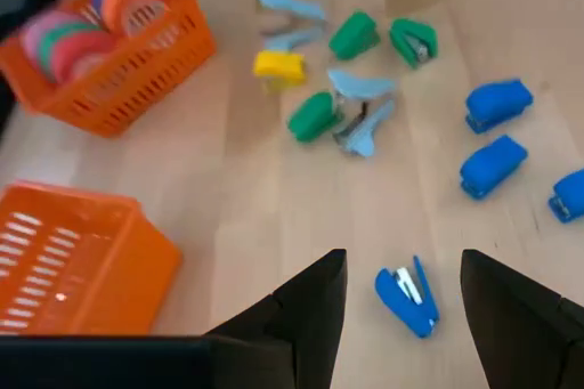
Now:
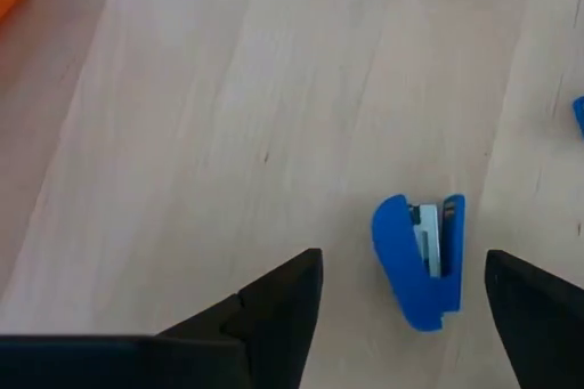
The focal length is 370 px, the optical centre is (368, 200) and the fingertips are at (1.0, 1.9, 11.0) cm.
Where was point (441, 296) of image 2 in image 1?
[426, 313]
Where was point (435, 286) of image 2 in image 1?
[421, 309]
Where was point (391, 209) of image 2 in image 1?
[381, 275]
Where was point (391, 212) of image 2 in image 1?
[382, 277]
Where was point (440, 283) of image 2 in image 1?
[423, 306]
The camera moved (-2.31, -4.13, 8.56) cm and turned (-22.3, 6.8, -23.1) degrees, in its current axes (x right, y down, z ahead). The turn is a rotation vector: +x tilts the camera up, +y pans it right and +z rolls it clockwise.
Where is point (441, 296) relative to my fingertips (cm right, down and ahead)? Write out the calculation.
Same point in image 1: (426, 313)
Lens distortion: small
With the camera's turn undone = (426, 313) rotated by (22.3, -6.8, 23.1) degrees = (362, 173)
Disparity in y = 173 - 296 = -123 px
Pixels from centre = 173 - 200 = -27 px
Depth = (focal length * move down - pixels from centre * move ahead) / disparity = (370 * (-4.13) - (-27) * 8.56) / (-123) = (-1528.1 - (-231.12)) / (-123) = -1296.98 / (-123) = 10.5 cm
Right of the camera = (x - centre x) * depth / focal length = (441 - 368) * 10.5 / 370 = 2.1 cm
Down from the camera = (y - centre y) * depth / focal length = (296 - 200) * 10.5 / 370 = 2.7 cm
From the fingertips = (right, down, depth) - fingertips = (2.1, 2.7, 10.5) - (1.0, 1.9, 11.0) = (1.1, 0.8, -0.5) cm
Would closing now pinch that exact spot? yes
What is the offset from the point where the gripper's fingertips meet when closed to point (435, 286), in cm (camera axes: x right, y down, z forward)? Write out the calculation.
Same point in image 1: (421, 309)
Lens distortion: small
With the camera's turn undone = (421, 309) rotated by (22.3, -6.8, 23.1) degrees = (360, 168)
Disparity in y = 168 - 286 = -118 px
Pixels from centre = 168 - 200 = -32 px
Depth = (focal length * move down - pixels from centre * move ahead) / disparity = (370 * (-4.13) - (-32) * 8.56) / (-118) = (-1528.1 - (-273.92)) / (-118) = -1254.18 / (-118) = 10.6 cm
Right of the camera = (x - centre x) * depth / focal length = (435 - 368) * 10.6 / 370 = 1.9 cm
Down from the camera = (y - centre y) * depth / focal length = (286 - 200) * 10.6 / 370 = 2.5 cm
From the fingertips = (right, down, depth) - fingertips = (1.9, 2.5, 10.6) - (1.0, 1.9, 11.0) = (0.9, 0.6, -0.4) cm
Would closing now pinch that exact spot? yes
